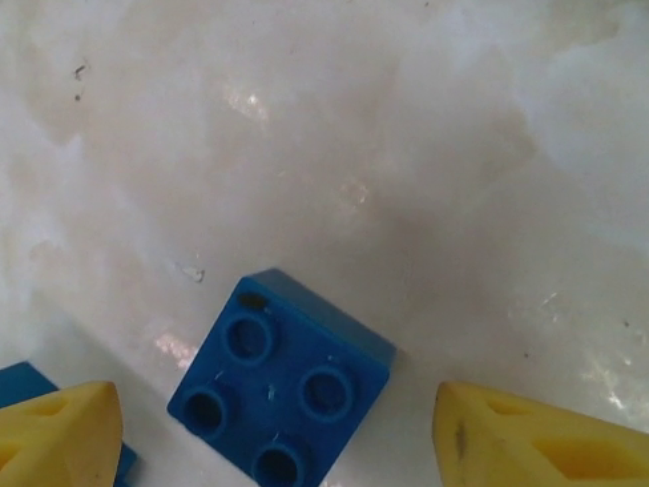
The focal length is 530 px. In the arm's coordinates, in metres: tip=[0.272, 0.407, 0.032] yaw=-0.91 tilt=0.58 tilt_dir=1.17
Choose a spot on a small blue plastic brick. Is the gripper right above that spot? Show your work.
Small blue plastic brick: at (287, 374)
Where the gripper would land: (277, 408)
Error right in the picture ≈ 0.002 m
Error up in the picture ≈ 0.006 m
Picture right, in the arm's axes = (cos(yaw), sin(yaw)) = (cos(-0.91), sin(-0.91)) = (0.614, -0.790)
Picture up, in the arm's axes = (-sin(yaw), cos(yaw)) = (0.790, 0.614)
Move = error right · picture right + error up · picture up = 0.002 · (0.614, -0.790) + 0.006 · (0.790, 0.614) = (0.006, 0.002) m
New position = tip + move = (0.272, 0.407) + (0.006, 0.002) = (0.278, 0.409) m
Distance to move = √(0.006² + 0.002²) = 0.006 m
Lined up (within 0.02 m)? 0.006 < 0.02, so yes
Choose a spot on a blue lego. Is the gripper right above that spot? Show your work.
Blue lego: at (17, 383)
Where the gripper would land: (277, 408)
Error right in the picture ≈ -0.068 m
Error up in the picture ≈ -0.004 m
Picture right, in the arm's axes = (cos(yaw), sin(yaw)) = (cos(-0.91), sin(-0.91)) = (0.614, -0.790)
Picture up, in the arm's axes = (-sin(yaw), cos(yaw)) = (0.790, 0.614)
Move = error right · picture right + error up · picture up = -0.068 · (0.614, -0.790) + (-0.004) · (0.790, 0.614) = (-0.045, 0.051) m
New position = tip + move = (0.272, 0.407) + (-0.045, 0.051) = (0.227, 0.458) m
Distance to move = √((-0.045)² + 0.051²) = 0.068 m
Lined up (within 0.02 m)? 0.068 ≥ 0.02, so no
